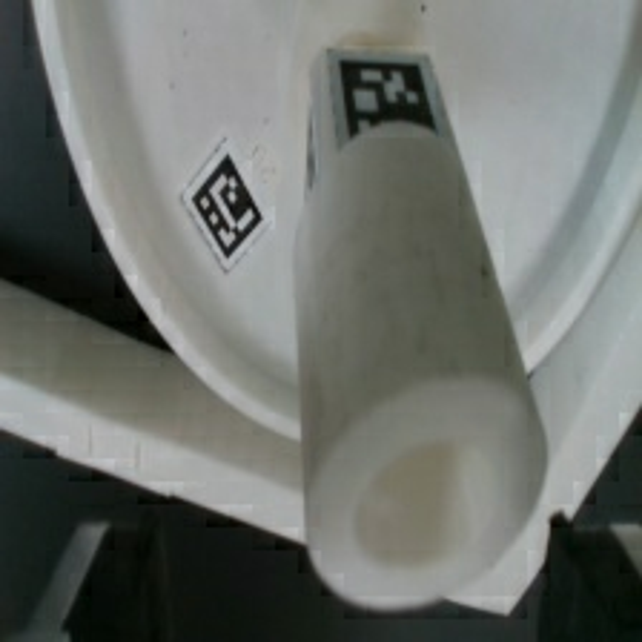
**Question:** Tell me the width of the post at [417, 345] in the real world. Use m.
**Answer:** 0.036 meters

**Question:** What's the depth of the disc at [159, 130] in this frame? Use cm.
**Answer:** 15.9 centimeters

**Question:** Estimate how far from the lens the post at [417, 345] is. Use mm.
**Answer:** 67 millimeters

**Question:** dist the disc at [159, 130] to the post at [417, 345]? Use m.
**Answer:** 0.123 meters

